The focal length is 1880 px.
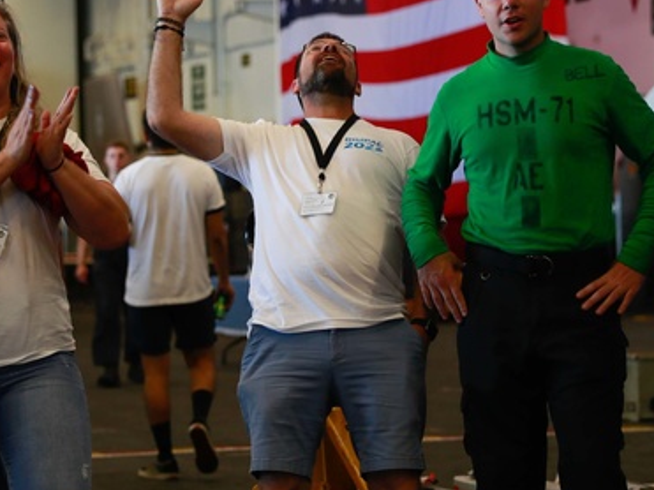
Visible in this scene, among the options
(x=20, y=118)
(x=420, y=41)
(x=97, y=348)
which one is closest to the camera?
(x=20, y=118)

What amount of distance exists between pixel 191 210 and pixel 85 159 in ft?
17.0

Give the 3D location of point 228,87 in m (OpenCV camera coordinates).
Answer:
(-1.53, -2.45, 29.18)

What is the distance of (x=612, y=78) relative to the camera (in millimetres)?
5152

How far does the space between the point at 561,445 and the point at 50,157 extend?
1.65 metres

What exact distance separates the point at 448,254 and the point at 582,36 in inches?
675

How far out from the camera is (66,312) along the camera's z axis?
4.57 metres

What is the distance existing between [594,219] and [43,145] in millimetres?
1594

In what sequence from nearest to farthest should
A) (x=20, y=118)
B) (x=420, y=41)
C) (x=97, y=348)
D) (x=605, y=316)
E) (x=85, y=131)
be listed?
(x=20, y=118) < (x=605, y=316) < (x=97, y=348) < (x=420, y=41) < (x=85, y=131)

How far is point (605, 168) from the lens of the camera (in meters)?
5.13

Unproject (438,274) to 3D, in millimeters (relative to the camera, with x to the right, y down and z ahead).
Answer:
(303, 79, 5139)

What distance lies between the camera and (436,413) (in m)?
13.2

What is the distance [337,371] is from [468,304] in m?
0.41

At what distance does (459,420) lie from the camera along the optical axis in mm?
12545

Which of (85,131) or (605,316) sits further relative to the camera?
(85,131)

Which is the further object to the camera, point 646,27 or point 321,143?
point 646,27

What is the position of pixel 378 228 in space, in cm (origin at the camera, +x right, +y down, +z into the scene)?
(14, -5, 532)

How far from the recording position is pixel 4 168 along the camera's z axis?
4.23 m

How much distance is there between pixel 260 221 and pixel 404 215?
0.45 m

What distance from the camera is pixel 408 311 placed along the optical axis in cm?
540

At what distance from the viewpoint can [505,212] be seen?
5.11m

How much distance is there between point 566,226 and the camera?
199 inches

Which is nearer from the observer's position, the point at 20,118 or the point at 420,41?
the point at 20,118
